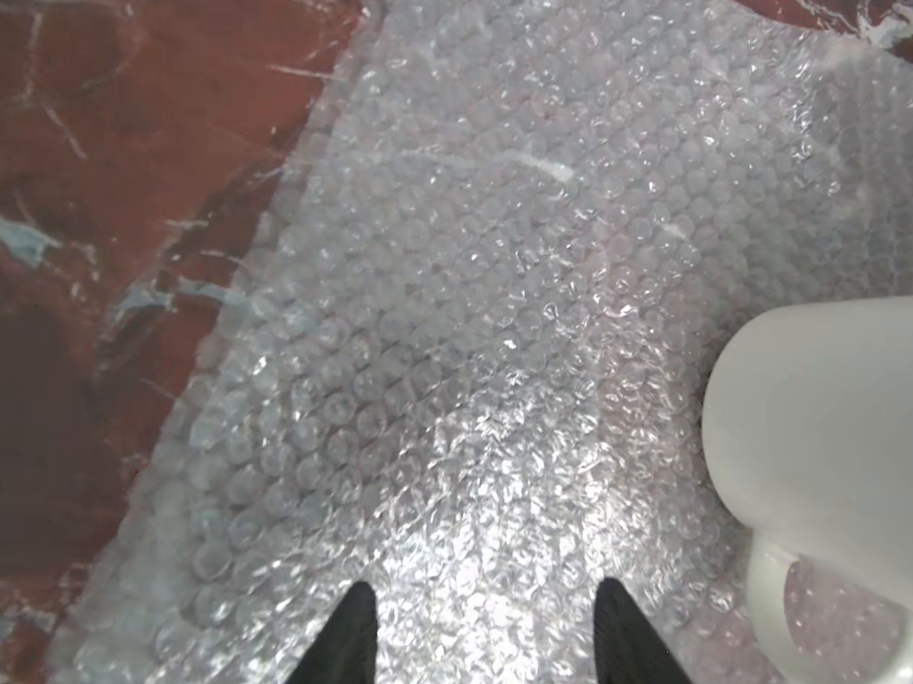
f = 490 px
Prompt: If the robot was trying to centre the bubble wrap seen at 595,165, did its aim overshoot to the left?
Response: yes

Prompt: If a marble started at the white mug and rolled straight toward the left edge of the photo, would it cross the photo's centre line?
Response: yes

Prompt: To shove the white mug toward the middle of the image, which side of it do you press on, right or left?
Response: right

